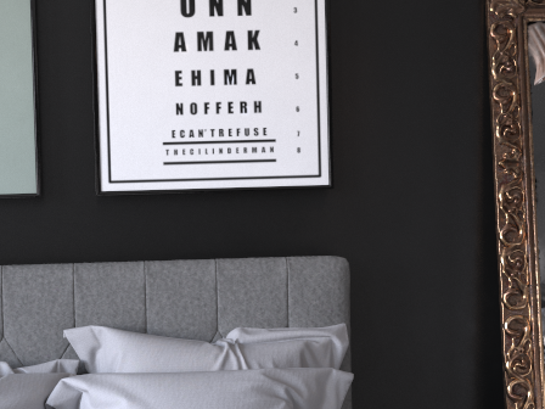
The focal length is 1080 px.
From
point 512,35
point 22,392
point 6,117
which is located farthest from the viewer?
point 512,35

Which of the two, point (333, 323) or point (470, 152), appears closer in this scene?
point (333, 323)

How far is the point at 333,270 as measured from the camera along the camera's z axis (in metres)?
3.53

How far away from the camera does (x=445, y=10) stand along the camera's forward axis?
3.77 m

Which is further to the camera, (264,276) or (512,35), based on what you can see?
(512,35)

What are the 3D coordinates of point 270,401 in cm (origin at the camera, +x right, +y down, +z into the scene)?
(0, 55, 300)

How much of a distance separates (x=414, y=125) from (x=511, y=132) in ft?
1.02

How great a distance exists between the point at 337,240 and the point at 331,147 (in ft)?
1.03

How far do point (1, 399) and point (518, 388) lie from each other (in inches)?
66.9

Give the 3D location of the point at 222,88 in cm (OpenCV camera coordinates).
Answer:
(-17, -38, 360)

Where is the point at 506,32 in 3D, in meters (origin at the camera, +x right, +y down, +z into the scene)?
(0.77, -0.57, 3.75)

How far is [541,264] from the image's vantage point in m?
3.69

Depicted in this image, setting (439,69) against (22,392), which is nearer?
(22,392)

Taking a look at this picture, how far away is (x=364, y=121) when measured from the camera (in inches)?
146

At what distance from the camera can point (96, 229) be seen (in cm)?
358

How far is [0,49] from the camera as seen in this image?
350cm

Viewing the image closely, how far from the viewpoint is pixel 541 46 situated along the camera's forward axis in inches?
148

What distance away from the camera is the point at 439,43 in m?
3.76

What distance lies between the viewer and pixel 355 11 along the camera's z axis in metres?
3.72

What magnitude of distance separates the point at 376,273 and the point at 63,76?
1244 millimetres

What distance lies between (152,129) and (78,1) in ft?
1.63

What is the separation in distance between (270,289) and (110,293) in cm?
52

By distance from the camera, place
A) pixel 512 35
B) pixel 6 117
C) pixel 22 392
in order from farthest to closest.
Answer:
pixel 512 35 > pixel 6 117 > pixel 22 392
